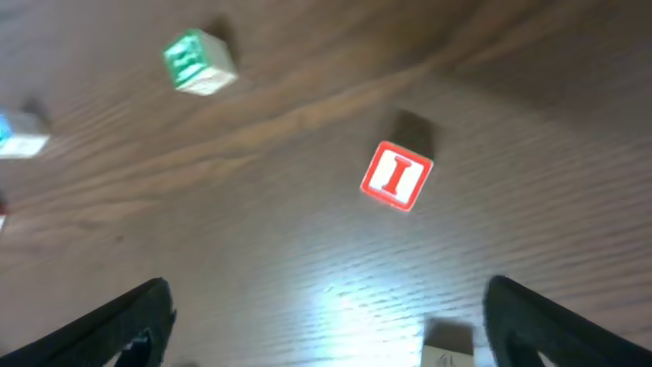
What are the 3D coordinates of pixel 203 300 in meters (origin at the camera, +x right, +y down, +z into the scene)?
(-0.096, 0.095, 0.265)

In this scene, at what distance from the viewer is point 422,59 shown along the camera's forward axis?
0.20m

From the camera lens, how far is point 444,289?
202 millimetres

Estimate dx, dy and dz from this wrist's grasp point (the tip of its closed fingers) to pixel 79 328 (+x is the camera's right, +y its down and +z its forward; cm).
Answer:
(-4.8, -0.6, -3.0)

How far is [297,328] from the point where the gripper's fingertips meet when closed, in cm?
16.1

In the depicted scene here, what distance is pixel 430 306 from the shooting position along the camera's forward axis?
20.5 cm

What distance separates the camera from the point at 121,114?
277 millimetres

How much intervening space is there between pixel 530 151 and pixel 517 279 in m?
0.07

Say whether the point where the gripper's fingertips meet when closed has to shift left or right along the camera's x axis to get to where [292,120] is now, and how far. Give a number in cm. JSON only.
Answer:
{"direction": "left", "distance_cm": 2.0}

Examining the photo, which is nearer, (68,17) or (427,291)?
(427,291)

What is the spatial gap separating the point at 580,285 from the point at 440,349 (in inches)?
3.37

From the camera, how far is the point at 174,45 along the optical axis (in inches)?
8.52

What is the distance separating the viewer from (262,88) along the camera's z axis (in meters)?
0.23

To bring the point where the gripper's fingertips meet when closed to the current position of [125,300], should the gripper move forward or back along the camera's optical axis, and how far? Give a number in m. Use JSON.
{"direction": "back", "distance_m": 0.018}

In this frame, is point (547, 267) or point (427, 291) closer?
point (547, 267)

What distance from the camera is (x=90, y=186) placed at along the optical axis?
0.30 metres

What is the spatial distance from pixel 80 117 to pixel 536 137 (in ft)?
1.16

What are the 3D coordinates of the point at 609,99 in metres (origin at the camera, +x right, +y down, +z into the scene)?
(0.146, -0.042, 0.167)

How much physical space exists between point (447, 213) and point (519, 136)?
0.190ft

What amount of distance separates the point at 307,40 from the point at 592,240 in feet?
0.66

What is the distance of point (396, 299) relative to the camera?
212mm

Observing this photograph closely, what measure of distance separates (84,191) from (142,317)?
28.2 cm

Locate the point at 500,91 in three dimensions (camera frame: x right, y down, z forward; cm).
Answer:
(9.9, -5.0, 18.2)

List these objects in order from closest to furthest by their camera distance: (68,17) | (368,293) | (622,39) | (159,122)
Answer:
(622,39) < (368,293) < (159,122) < (68,17)

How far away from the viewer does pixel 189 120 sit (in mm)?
254

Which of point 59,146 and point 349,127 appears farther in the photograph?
point 59,146

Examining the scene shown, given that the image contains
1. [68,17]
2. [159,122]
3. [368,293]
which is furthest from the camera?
[68,17]
